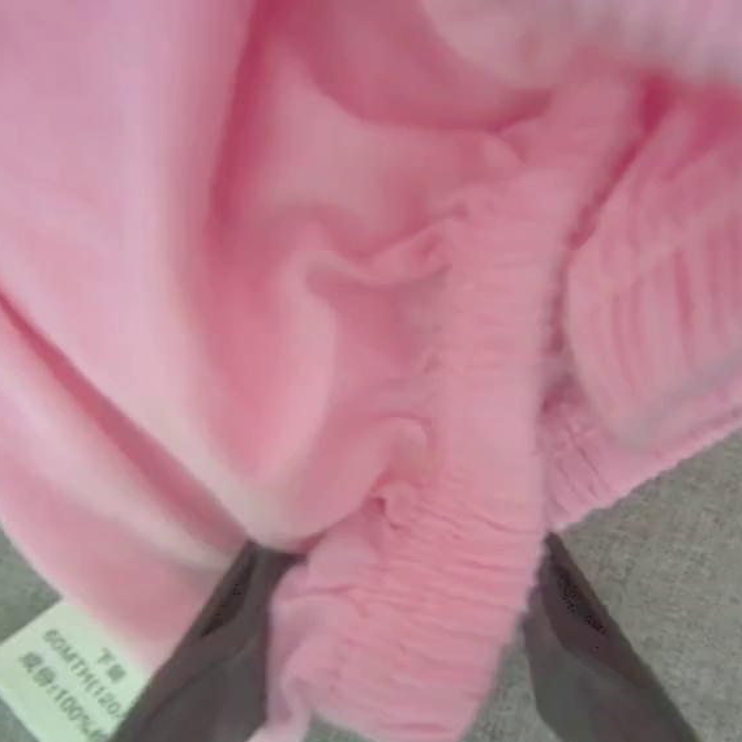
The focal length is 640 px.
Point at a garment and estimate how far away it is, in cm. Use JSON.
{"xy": [359, 269], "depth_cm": 9.1}
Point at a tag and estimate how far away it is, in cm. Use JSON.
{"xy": [69, 682], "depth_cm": 10.0}
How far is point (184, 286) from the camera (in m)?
0.089
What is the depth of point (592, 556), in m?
0.101
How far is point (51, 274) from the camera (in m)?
0.091
